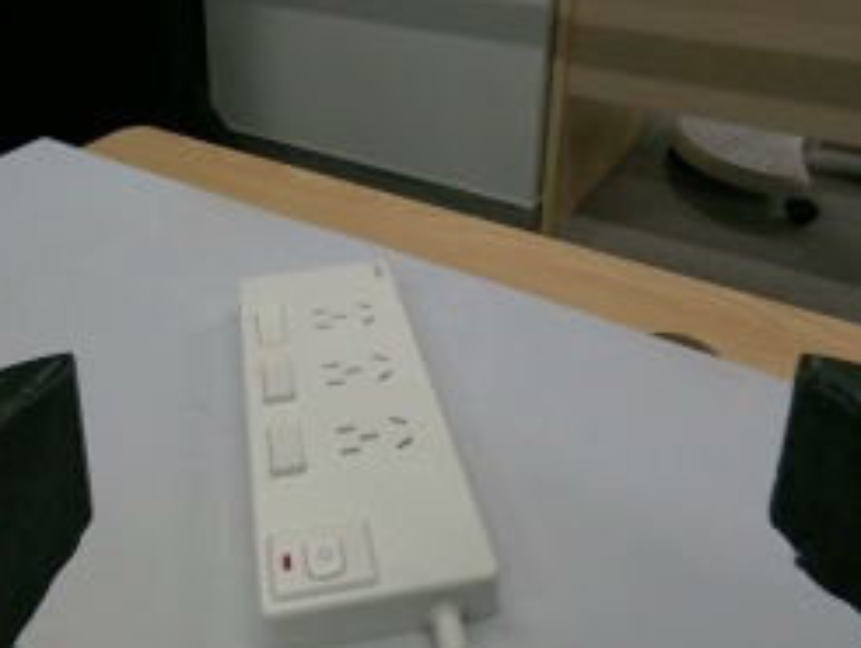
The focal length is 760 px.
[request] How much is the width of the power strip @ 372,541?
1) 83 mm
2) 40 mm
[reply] 1) 83 mm
